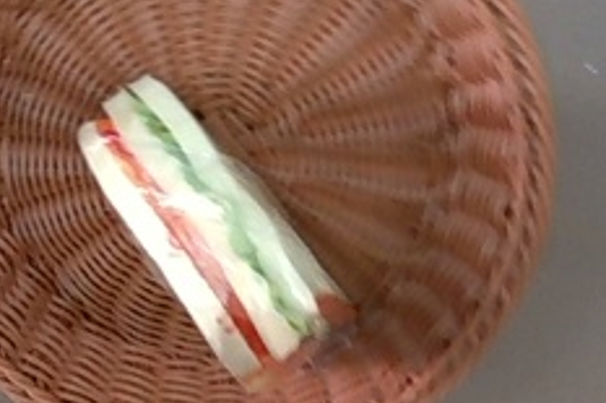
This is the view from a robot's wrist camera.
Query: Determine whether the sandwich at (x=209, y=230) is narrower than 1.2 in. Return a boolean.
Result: false
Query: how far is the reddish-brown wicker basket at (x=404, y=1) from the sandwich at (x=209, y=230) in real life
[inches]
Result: 5.5 in
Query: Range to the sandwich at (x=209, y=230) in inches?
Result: 16.2 in
